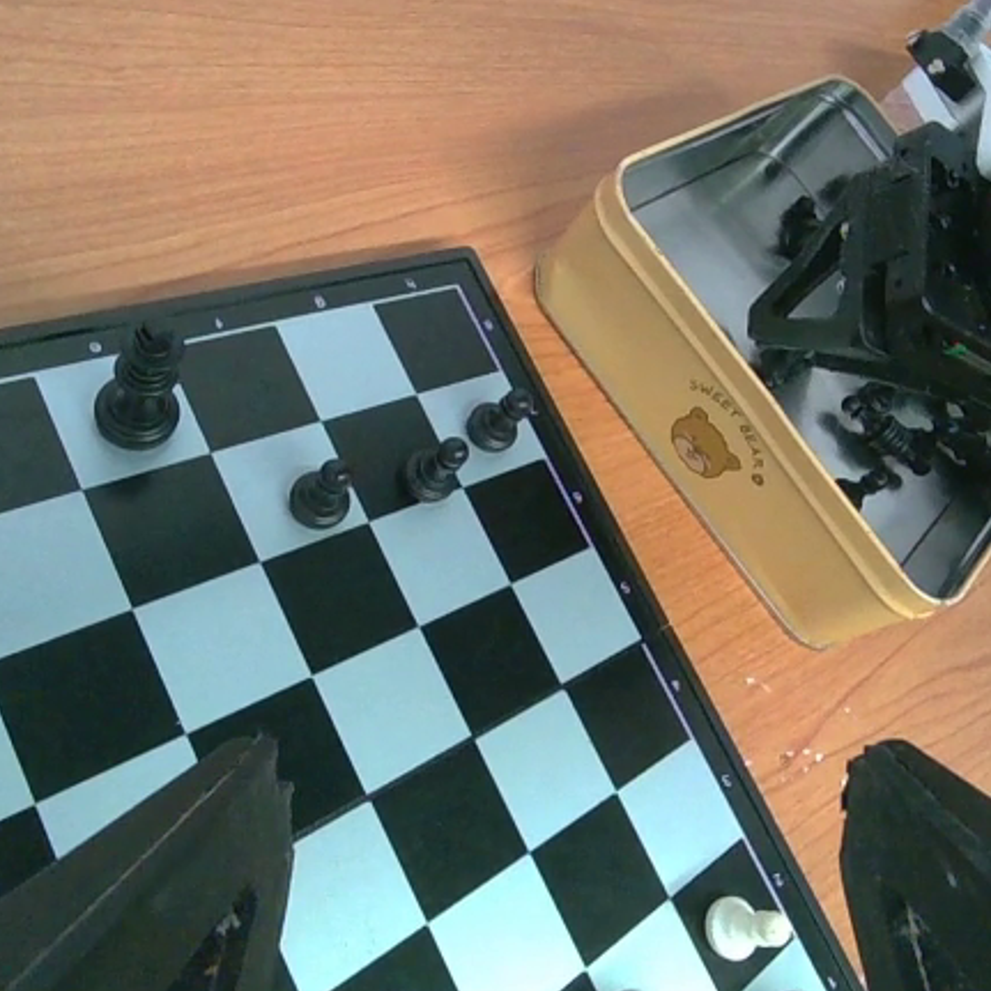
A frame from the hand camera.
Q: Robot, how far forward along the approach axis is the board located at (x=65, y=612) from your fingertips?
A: About 3.8 in.
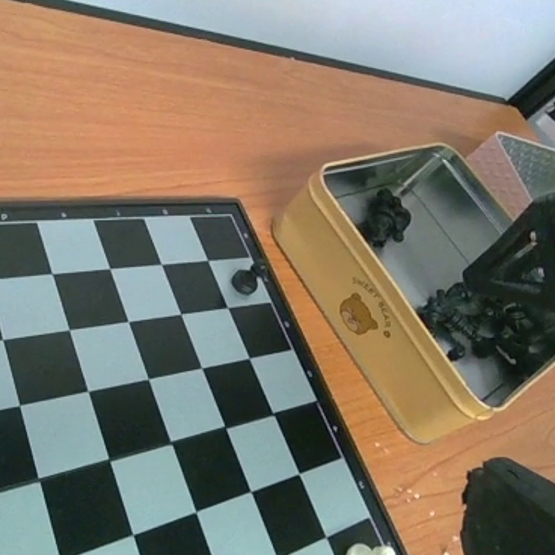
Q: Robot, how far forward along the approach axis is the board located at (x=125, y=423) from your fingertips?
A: About 5.7 in.
